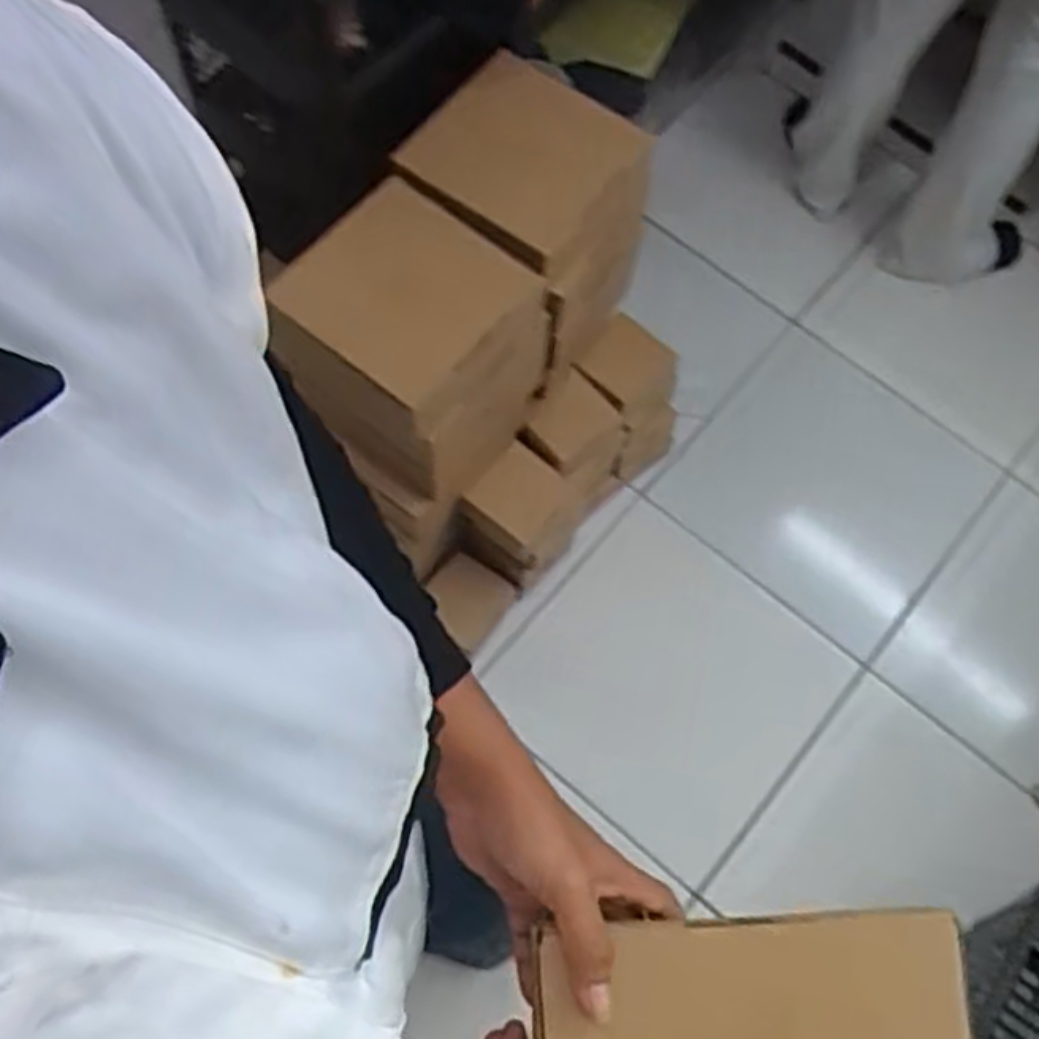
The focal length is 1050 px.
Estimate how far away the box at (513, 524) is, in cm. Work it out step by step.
Edges: (557, 471), (482, 561)
Physical span ≈ 15.6 cm
Apparent span = sqrt((557 - 482)^2 + (561 - 471)^2) = 117 px
Depth = focal length * physical span / apparent span = 1050 * 15.6 / 117 = 140.0 cm
